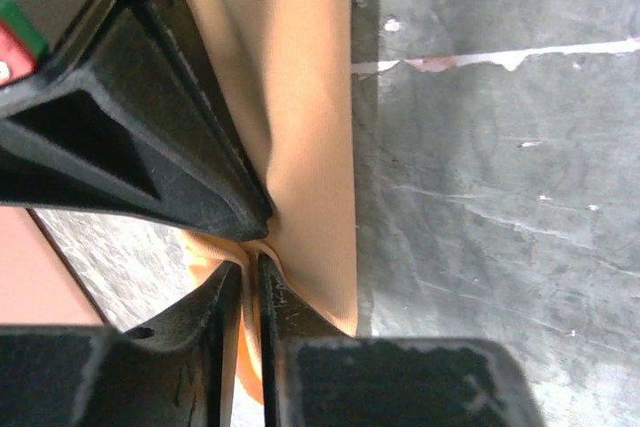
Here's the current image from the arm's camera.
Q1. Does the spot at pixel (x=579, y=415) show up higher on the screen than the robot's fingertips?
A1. No.

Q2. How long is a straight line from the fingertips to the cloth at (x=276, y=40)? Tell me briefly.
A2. The gap from the gripper tips to the cloth at (x=276, y=40) is around 0.082 metres.

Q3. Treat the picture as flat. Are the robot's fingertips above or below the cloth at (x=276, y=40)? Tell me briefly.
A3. In the picture, the robot's fingertips are below the cloth at (x=276, y=40).

